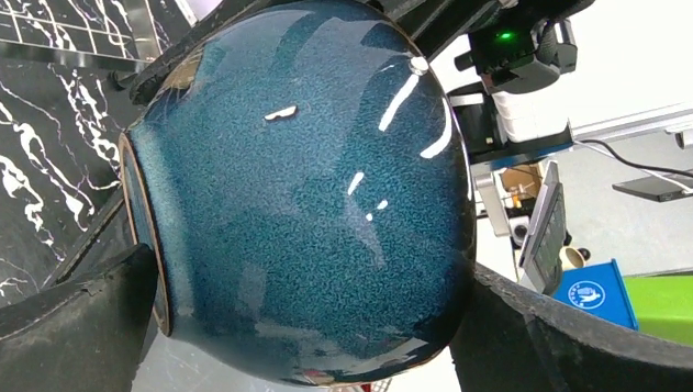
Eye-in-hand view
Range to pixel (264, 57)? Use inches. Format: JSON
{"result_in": 4.4}
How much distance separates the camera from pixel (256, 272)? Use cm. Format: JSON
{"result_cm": 10.4}
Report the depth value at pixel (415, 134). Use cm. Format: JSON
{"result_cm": 10.7}
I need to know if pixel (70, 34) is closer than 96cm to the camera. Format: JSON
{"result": true}
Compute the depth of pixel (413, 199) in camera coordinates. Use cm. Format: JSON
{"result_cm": 10.4}
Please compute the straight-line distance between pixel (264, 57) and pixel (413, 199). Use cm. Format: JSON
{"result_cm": 4.8}
